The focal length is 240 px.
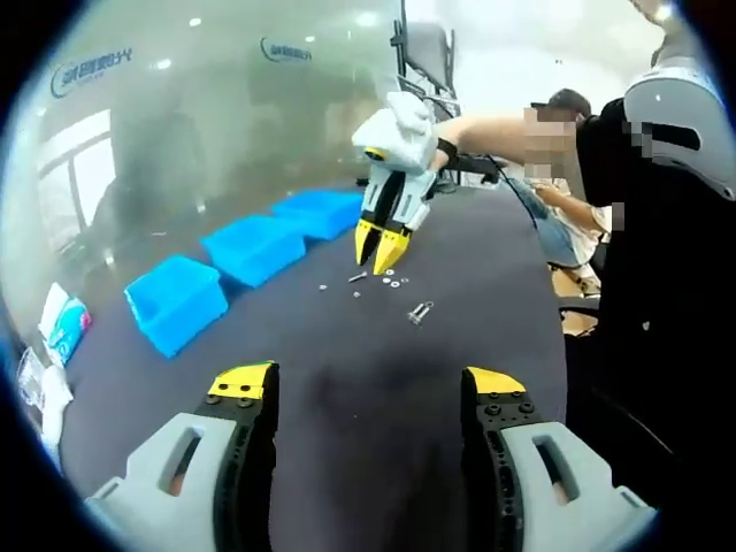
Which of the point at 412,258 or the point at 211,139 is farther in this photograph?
the point at 211,139

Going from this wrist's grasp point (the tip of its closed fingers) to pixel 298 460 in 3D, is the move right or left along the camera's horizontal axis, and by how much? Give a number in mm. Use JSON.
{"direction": "left", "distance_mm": 48}

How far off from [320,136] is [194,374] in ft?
2.702

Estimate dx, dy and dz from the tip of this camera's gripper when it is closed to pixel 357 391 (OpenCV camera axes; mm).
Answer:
(-11, 44, 44)

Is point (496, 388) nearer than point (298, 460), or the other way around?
point (496, 388)

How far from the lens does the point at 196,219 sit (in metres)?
0.469

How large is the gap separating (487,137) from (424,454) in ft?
1.136

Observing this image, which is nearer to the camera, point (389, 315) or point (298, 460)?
point (298, 460)

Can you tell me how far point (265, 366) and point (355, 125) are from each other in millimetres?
1030

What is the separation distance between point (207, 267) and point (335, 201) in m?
0.298

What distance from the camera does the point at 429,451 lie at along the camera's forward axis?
12.1 centimetres

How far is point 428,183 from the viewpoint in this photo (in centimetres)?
24.9

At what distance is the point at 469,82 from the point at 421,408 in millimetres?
2377

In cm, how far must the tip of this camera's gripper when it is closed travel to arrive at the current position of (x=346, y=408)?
6.3

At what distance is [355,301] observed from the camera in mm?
265

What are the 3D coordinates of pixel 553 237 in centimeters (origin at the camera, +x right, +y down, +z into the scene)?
(90.9, -15.2, 99.5)

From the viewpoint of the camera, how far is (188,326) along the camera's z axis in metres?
0.206

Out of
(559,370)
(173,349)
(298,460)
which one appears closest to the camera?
(298,460)

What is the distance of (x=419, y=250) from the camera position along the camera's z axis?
1.182 feet

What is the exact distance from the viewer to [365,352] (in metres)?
0.203

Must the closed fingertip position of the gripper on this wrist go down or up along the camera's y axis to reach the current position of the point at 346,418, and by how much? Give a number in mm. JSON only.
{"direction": "down", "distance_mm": 56}

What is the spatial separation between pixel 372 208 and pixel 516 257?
0.744ft

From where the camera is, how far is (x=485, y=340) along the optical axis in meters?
0.199

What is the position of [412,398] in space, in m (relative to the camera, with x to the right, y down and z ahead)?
(0.027, 0.096, 0.160)

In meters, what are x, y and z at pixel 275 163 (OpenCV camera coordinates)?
(-0.302, -0.312, 0.648)

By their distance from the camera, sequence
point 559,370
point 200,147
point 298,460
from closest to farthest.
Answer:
point 298,460 → point 559,370 → point 200,147

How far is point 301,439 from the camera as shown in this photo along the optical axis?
0.132 metres
